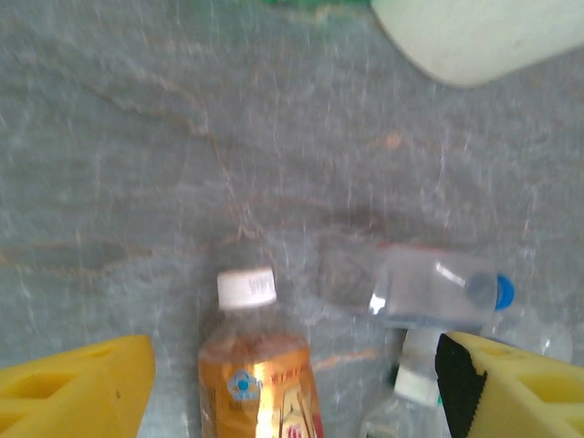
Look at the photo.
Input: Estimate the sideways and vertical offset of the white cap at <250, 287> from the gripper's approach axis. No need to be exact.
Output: left: 2 cm, then down: 4 cm
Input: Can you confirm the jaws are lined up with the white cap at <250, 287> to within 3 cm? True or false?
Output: false
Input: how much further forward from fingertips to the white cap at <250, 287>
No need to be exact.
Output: about 8 cm
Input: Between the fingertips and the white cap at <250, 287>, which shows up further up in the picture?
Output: the white cap at <250, 287>
